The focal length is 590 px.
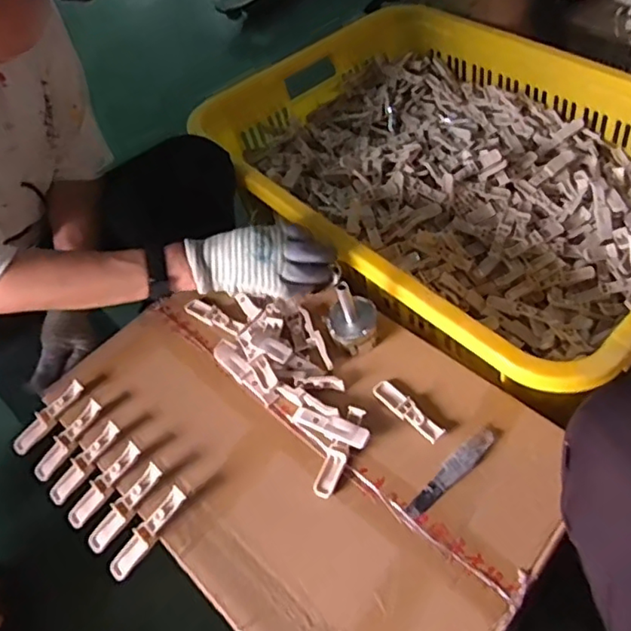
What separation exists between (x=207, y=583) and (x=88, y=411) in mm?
261

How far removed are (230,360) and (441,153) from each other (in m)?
0.544

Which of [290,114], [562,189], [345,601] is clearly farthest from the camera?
[290,114]

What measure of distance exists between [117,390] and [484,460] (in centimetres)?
45.9

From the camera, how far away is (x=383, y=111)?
1139 mm

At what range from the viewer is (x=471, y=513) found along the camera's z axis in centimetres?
60.6

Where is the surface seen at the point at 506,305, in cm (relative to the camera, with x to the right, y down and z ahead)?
(28.7, -1.6, 85.1)

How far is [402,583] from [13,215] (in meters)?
0.691

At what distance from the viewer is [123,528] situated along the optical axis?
2.236ft

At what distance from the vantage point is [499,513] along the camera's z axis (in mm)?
603

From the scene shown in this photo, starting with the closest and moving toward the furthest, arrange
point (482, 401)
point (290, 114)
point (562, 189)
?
point (482, 401) < point (562, 189) < point (290, 114)

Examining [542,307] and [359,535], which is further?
[542,307]

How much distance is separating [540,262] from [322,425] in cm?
43.2

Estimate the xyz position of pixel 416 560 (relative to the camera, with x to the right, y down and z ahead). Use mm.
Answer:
(103, 239, 597)

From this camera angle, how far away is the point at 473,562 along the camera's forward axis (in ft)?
1.913

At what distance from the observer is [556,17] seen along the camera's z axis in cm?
130.9

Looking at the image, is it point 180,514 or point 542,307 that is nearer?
point 180,514

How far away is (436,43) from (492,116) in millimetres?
257

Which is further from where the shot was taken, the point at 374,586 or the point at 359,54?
the point at 359,54

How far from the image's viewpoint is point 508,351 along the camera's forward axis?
2.126ft

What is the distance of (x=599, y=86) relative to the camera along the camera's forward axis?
0.947m

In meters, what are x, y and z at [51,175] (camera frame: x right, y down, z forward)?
(-0.393, -0.217, 0.931)

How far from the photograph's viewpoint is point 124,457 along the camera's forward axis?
2.330 ft
